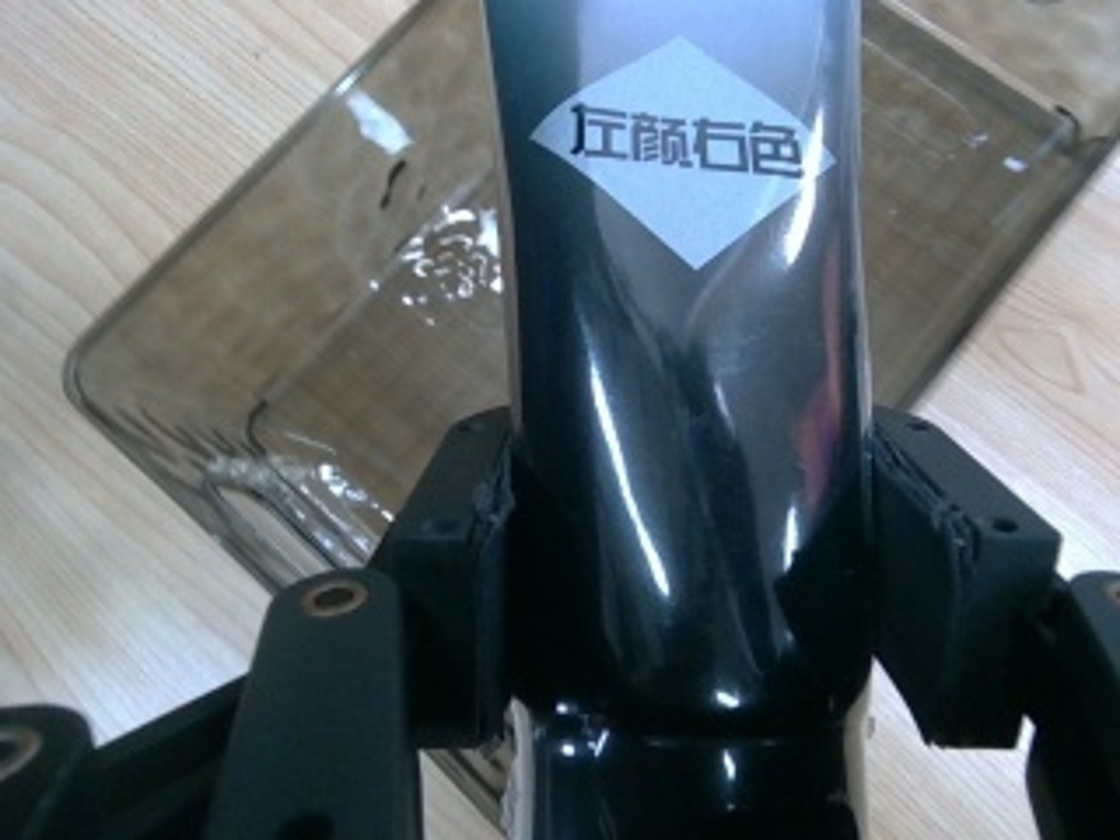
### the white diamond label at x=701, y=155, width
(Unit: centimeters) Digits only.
2.2

